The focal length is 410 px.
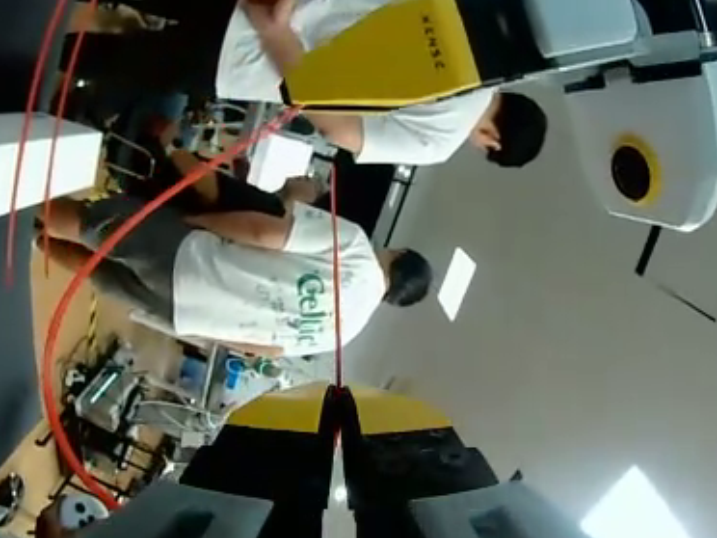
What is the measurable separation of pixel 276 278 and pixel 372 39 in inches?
40.14

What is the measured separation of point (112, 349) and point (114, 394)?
53.0 cm

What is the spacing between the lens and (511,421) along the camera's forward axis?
2.280m

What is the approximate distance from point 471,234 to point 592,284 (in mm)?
1938

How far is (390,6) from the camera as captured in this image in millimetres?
84

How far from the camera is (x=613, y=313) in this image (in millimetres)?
1733

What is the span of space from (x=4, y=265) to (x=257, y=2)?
664 millimetres

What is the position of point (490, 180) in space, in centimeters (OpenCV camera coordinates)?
(128.7, -82.9, 372.7)

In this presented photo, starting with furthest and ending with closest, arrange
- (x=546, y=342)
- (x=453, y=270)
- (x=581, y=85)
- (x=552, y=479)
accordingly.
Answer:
(x=453, y=270) → (x=546, y=342) → (x=552, y=479) → (x=581, y=85)

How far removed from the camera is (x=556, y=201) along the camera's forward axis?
253.8 cm

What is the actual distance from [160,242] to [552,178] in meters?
2.590

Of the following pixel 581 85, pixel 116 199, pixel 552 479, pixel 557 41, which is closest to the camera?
pixel 557 41

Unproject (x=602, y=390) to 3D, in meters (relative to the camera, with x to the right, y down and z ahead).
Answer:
(1.161, 0.622, 1.641)

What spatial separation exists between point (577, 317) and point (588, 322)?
11.5 centimetres

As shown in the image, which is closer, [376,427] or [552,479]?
[376,427]

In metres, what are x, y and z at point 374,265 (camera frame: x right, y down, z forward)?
(0.044, -0.010, 1.104)

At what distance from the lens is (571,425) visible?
1.759 meters

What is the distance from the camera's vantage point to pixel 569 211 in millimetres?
2346

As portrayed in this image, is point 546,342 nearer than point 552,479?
No

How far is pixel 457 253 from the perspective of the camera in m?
4.023

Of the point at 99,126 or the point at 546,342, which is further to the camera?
the point at 546,342

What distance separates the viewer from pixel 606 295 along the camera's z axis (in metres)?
1.822

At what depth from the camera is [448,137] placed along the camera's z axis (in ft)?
2.860
